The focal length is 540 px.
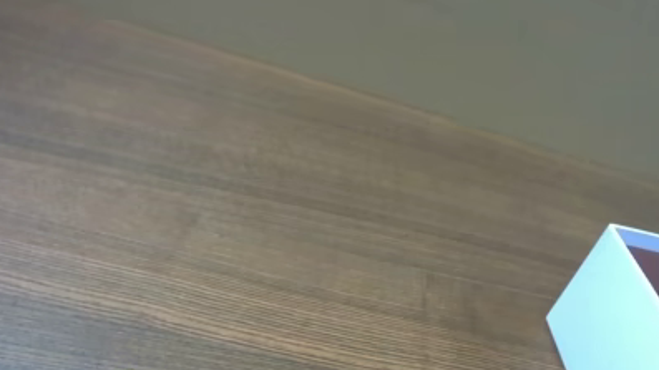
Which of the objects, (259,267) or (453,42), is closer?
(259,267)

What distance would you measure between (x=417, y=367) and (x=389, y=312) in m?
0.043

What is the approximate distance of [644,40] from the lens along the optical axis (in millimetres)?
549

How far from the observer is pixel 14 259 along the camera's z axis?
315 mm

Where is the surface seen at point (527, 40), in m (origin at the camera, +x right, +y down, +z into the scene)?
(0.214, -0.157, 0.568)

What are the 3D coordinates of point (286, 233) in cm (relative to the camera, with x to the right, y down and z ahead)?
(-2.9, 3.4, 38.6)

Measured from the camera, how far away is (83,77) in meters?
0.495

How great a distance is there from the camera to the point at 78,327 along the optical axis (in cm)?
28.8

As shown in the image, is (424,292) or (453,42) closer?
(424,292)

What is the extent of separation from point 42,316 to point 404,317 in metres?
0.200

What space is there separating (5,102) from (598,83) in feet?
1.846

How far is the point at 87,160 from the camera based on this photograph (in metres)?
0.403

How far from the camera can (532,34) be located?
0.564 meters

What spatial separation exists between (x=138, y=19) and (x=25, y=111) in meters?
0.221

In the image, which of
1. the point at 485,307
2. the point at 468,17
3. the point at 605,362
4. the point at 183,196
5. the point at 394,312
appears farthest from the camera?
the point at 468,17

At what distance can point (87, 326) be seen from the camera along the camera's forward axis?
0.290 metres

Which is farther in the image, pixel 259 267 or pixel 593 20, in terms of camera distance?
pixel 593 20

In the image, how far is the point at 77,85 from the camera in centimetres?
48.2

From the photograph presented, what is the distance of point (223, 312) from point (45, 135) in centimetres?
20.3

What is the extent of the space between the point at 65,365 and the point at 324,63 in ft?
1.397

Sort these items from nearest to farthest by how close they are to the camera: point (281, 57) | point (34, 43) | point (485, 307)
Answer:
point (485, 307)
point (34, 43)
point (281, 57)

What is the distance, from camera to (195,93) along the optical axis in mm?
519

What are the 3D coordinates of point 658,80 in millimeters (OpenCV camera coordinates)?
(371, -119, 569)
